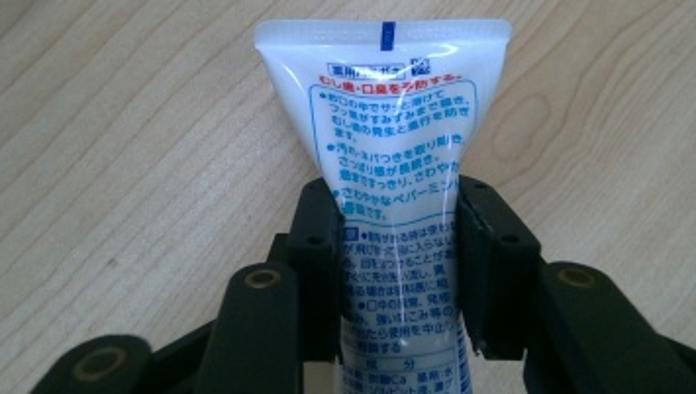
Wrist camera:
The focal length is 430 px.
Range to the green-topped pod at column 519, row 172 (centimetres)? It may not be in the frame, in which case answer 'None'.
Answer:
None
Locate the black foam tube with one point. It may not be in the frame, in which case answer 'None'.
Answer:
None
